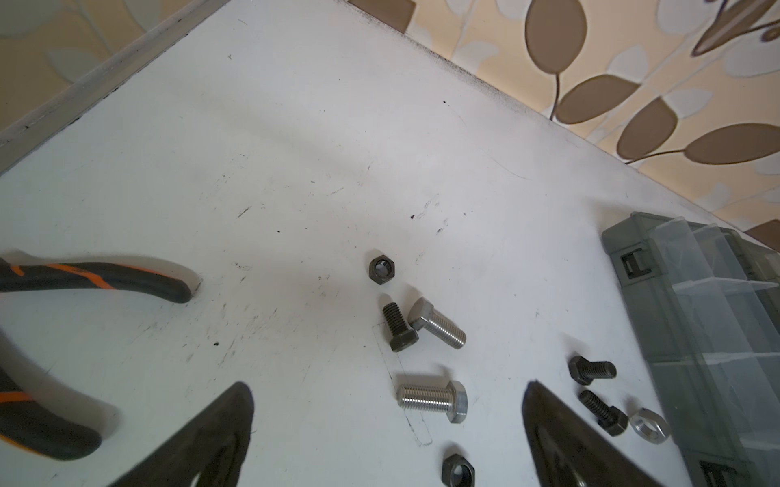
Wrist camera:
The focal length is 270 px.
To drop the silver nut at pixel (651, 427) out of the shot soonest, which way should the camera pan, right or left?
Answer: left
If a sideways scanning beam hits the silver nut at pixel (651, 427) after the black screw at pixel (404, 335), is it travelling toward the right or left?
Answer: right
